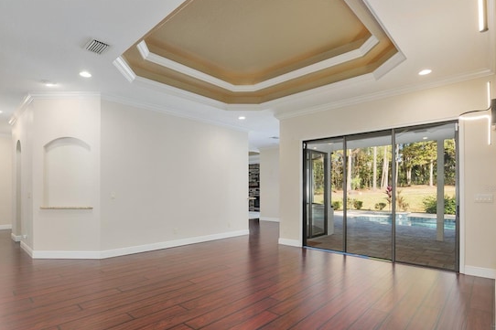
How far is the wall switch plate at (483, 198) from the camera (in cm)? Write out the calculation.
Edges: (474, 198), (493, 198)
True size ≈ 28.3 cm
Size in pixels = 493 − 474 = 19 px
Focal length ≈ 270 px
Depth = focal length × true size ÷ size in pixels = 270 × 28.3 ÷ 19 = 402.2 cm
